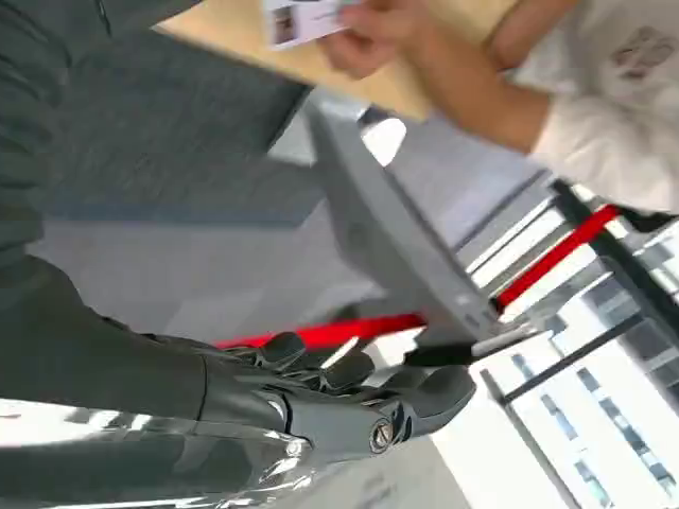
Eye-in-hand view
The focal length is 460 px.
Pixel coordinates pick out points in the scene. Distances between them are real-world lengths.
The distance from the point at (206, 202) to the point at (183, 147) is 0.3 metres.
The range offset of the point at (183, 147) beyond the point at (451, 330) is 0.3 metres.
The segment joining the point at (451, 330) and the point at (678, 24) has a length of 0.8 metres.
